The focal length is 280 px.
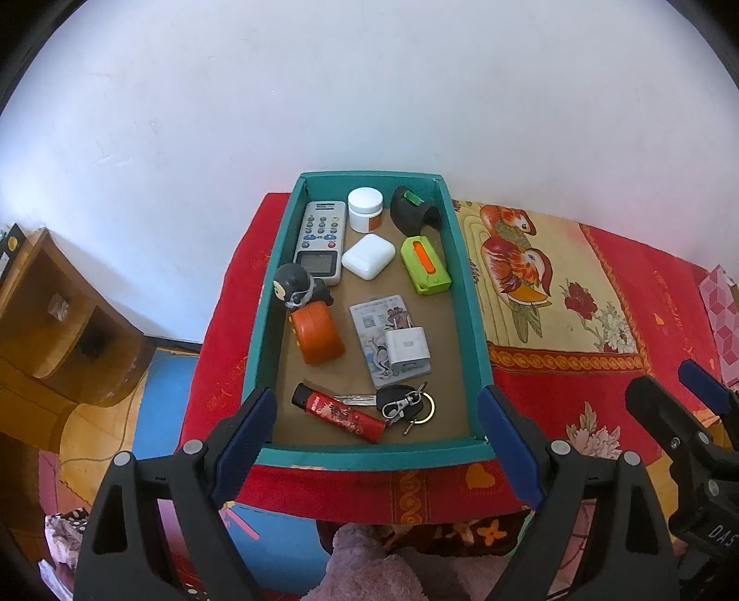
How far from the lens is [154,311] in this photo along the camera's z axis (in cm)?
74.8

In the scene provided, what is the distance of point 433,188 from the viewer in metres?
0.34

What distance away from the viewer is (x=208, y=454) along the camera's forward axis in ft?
0.21

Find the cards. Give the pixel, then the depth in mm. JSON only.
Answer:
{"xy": [383, 340], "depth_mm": 268}

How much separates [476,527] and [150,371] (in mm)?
1486

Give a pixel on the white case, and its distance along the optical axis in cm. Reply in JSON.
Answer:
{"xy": [370, 255], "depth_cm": 29.8}

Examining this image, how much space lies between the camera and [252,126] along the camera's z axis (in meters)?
0.29

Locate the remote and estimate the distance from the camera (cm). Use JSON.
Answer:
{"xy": [322, 241], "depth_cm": 31.5}

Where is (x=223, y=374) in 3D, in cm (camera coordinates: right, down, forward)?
(-14.9, 6.3, 24.9)

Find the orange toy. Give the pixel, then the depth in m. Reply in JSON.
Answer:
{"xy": [319, 333], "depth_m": 0.229}

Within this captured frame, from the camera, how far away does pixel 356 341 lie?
10.62 inches

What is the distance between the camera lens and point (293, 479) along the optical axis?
20.3 cm

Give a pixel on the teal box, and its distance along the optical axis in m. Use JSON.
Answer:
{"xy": [459, 277], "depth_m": 0.261}

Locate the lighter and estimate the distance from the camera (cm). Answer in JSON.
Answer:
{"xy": [339, 412], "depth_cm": 22.2}

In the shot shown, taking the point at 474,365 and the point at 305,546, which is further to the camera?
the point at 305,546

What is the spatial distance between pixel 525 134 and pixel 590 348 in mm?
286

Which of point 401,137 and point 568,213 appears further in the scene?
point 568,213

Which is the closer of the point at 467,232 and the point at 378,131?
the point at 378,131

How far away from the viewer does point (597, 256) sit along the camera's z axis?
34.9 centimetres

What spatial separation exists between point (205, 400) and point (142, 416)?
1142mm

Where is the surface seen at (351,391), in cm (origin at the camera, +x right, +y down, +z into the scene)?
(-2.0, 7.1, 24.5)

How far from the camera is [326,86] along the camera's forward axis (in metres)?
0.26

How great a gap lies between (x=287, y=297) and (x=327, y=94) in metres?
0.25
